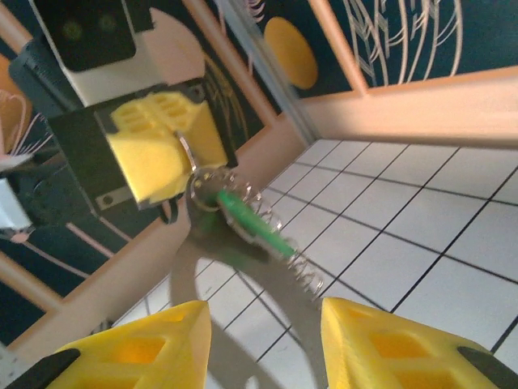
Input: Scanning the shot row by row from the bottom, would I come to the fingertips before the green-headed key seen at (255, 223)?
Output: yes
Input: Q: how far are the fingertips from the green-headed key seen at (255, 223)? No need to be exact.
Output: 5 cm
